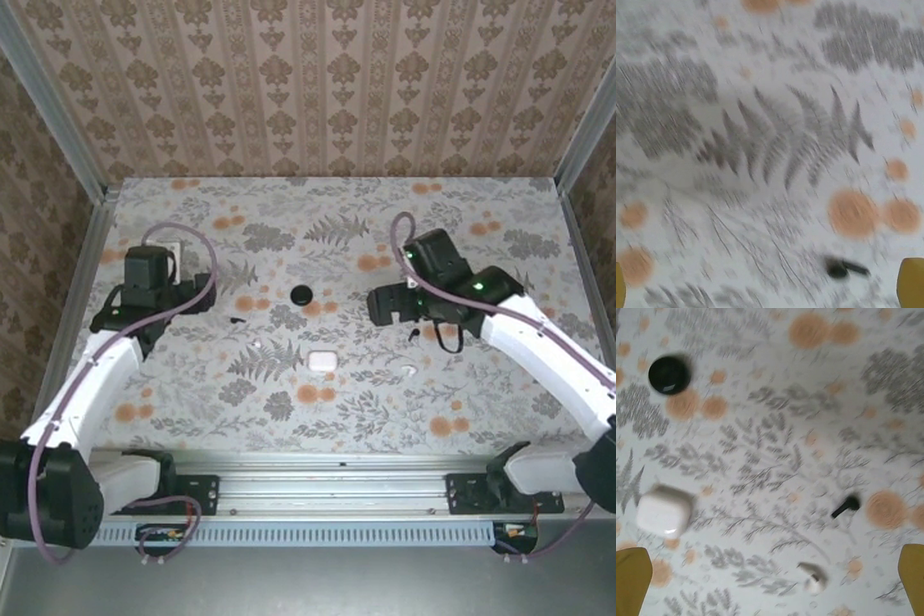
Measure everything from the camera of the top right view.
depth from camera for the earbud at column 846, row 270
1: 53.1 centimetres 2: 24.7 centimetres 3: 244.8 centimetres 4: 114.0 centimetres
Answer: 2: 24.7 centimetres
how far between the spot at pixel column 625, row 3 and the earbud at column 846, row 270
1: 53.1 centimetres 2: 33.2 centimetres
Answer: 2: 33.2 centimetres
Find which of the spot at pixel column 815, row 248 and the spot at pixel column 753, row 20 lies farther from the camera.
1: the spot at pixel column 753, row 20 2: the spot at pixel column 815, row 248
Answer: 1: the spot at pixel column 753, row 20
Determine the additional camera distance of the spot at pixel column 625, row 3 over the spot at pixel column 823, row 279.
1: 8.5 centimetres 2: 2.2 centimetres 3: 1.1 centimetres 4: 4.3 centimetres
Answer: 1: 8.5 centimetres
Judging from the image, how far is the spot at pixel column 754, row 221 from the spot at pixel column 815, row 248?
1: 7.5 centimetres 2: 5.2 centimetres
Answer: 2: 5.2 centimetres
For this image, determine the depth of the spot at pixel column 682, row 78.
1: 112.1 centimetres 2: 30.4 centimetres 3: 46.9 centimetres 4: 72.5 centimetres
Answer: 2: 30.4 centimetres
